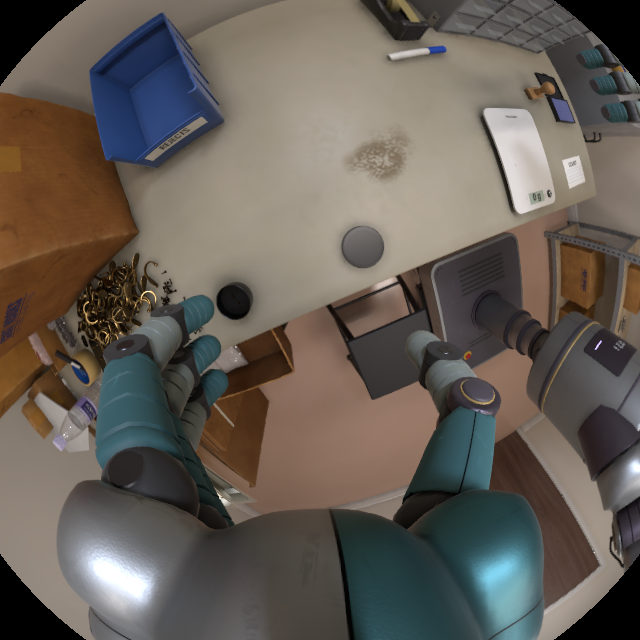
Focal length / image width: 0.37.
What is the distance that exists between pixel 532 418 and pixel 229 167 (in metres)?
3.30

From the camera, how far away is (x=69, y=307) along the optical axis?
13.61 inches

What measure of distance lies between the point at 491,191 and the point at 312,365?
1182 millimetres

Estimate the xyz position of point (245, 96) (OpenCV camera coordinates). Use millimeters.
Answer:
(-118, -355, 248)

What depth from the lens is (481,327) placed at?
95.1 cm

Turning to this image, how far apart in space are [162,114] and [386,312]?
3.960 ft

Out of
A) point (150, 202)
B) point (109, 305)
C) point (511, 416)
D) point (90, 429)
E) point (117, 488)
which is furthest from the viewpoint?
point (511, 416)

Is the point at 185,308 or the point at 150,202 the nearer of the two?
the point at 185,308

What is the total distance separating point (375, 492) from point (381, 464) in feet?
2.02

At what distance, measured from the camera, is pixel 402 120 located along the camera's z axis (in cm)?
27.5

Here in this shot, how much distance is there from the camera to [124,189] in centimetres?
28.5

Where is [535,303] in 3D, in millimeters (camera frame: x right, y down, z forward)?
(1586, -121, 1251)

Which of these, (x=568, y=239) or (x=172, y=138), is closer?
(x=172, y=138)

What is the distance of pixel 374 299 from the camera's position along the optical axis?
1.19 meters

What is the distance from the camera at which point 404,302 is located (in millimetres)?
1205

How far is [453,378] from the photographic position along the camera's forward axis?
0.437 ft

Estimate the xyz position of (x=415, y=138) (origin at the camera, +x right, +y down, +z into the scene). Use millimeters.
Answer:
(155, -294, 287)

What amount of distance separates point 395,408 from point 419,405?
7.31 inches

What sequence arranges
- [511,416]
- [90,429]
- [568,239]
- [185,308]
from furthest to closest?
[511,416], [568,239], [90,429], [185,308]

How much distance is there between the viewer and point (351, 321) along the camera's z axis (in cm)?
123.3

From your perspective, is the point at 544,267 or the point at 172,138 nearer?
the point at 172,138

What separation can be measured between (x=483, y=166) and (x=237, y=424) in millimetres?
1239

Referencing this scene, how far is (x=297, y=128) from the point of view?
280 millimetres
